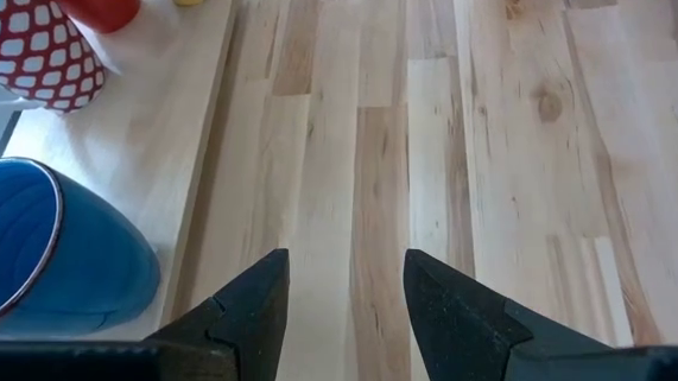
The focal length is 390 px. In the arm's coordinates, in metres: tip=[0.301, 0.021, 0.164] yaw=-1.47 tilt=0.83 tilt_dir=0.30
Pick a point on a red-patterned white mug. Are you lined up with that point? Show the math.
Red-patterned white mug: at (7, 29)
Where the gripper would land, going straight down: (390, 339)
Error right in the image ≈ -0.236 m
Error up in the image ≈ 0.194 m
Image right, in the arm's axes = (cos(yaw), sin(yaw)) = (cos(-1.47), sin(-1.47)) = (0.101, -0.995)
Image up, in the arm's axes = (-sin(yaw), cos(yaw)) = (0.995, 0.101)
Move = error right × image right + error up × image up = -0.236 × (0.101, -0.995) + 0.194 × (0.995, 0.101) = (0.169, 0.254) m
Target = tip + move = (0.301, 0.021) + (0.169, 0.254) = (0.470, 0.275) m
Distance to move = √(0.169² + 0.254²) = 0.305 m
Lined up (within 0.02 m)? 0.305 ≥ 0.02, so no
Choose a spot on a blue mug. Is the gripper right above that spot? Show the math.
Blue mug: at (46, 264)
Where the gripper would land, going straight down: (390, 339)
Error right in the image ≈ -0.135 m
Error up in the image ≈ 0.018 m
Image right, in the arm's axes = (cos(yaw), sin(yaw)) = (cos(-1.47), sin(-1.47)) = (0.101, -0.995)
Image up, in the arm's axes = (-sin(yaw), cos(yaw)) = (0.995, 0.101)
Move = error right × image right + error up × image up = -0.135 × (0.101, -0.995) + 0.018 × (0.995, 0.101) = (0.004, 0.136) m
Target = tip + move = (0.301, 0.021) + (0.004, 0.136) = (0.305, 0.157) m
Distance to move = √(0.004² + 0.136²) = 0.136 m
Lined up (within 0.02 m)? 0.136 ≥ 0.02, so no
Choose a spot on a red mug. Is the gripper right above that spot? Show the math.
Red mug: at (102, 5)
Where the gripper would land, going straight down: (390, 339)
Error right in the image ≈ -0.229 m
Error up in the image ≈ 0.287 m
Image right, in the arm's axes = (cos(yaw), sin(yaw)) = (cos(-1.47), sin(-1.47)) = (0.101, -0.995)
Image up, in the arm's axes = (-sin(yaw), cos(yaw)) = (0.995, 0.101)
Move = error right × image right + error up × image up = -0.229 × (0.101, -0.995) + 0.287 × (0.995, 0.101) = (0.262, 0.257) m
Target = tip + move = (0.301, 0.021) + (0.262, 0.257) = (0.563, 0.278) m
Distance to move = √(0.262² + 0.257²) = 0.367 m
Lined up (within 0.02 m)? 0.367 ≥ 0.02, so no
